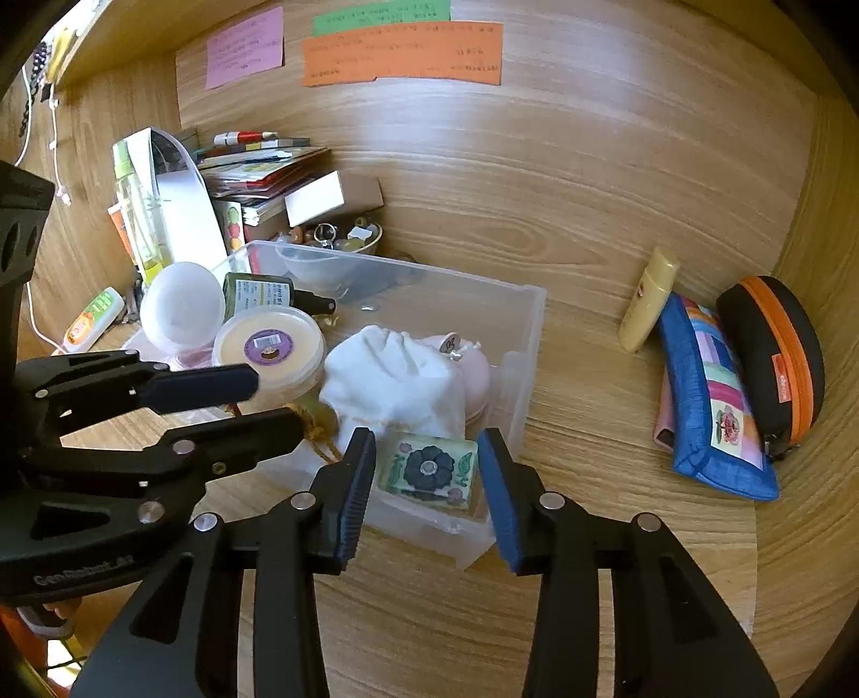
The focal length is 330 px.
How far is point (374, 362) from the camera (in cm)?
15.1
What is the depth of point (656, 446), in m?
0.207
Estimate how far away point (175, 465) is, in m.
0.067
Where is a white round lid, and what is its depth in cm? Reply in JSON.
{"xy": [278, 340], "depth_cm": 17.7}
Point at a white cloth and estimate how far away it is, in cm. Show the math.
Pixel: (386, 381)
Opposite edges: (321, 391), (460, 378)
Span in pixels = √((460 − 321)² + (391 − 378)²) = 140 px
Actual span ≈ 6.6 cm
Depth = focal length × actual span ÷ span in pixels = 330 × 6.6 ÷ 140 = 15.6 cm
